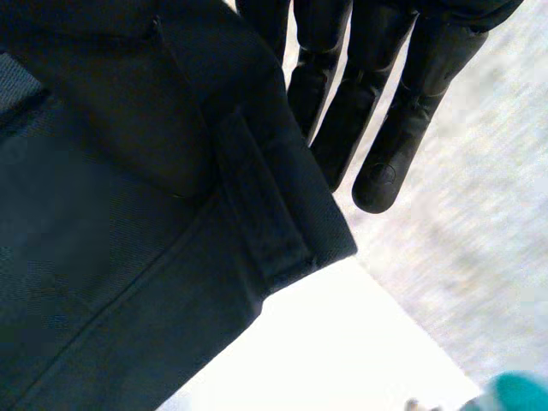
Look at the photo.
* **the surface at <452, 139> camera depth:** 57cm
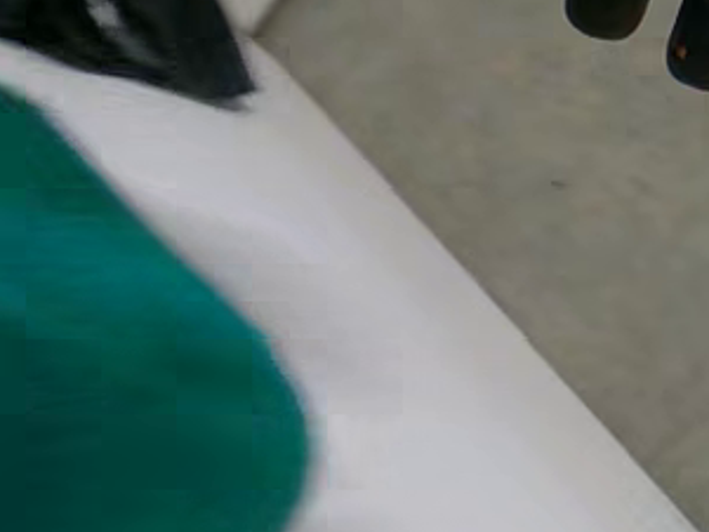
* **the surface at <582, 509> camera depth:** 51cm
